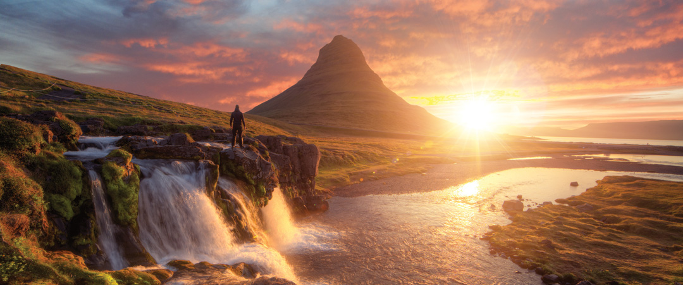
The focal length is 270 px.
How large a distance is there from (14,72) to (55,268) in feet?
272

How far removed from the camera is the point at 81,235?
12734 millimetres

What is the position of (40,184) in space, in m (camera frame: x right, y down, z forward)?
(-13.97, 1.95, 12.59)

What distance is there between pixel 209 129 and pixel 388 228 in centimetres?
2436

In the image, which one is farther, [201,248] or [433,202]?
[433,202]

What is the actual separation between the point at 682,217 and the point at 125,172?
44848 millimetres

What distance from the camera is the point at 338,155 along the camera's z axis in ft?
209

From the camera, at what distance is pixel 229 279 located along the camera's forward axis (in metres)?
12.7

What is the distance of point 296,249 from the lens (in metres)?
20.8

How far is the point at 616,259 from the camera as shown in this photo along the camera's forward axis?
1841 cm

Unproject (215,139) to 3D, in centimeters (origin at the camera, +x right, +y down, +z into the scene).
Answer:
(-1509, -34, 3262)

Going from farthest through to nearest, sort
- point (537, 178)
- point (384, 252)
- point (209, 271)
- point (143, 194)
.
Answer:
point (537, 178)
point (384, 252)
point (143, 194)
point (209, 271)

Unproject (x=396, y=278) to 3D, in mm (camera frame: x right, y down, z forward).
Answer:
(3379, 8322, 16578)

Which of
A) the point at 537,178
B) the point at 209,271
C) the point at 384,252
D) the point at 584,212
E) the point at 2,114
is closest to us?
the point at 209,271

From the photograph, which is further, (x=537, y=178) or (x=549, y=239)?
(x=537, y=178)

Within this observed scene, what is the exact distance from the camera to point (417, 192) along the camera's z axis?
40.7 metres

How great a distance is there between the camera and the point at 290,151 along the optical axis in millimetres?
33938

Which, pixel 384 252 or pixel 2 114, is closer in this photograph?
pixel 384 252

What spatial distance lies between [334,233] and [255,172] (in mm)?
8937

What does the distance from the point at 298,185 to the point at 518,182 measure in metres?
41.0

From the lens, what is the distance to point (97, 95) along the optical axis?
62938mm

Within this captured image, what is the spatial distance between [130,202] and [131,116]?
144ft

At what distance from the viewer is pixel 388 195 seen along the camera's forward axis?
126ft
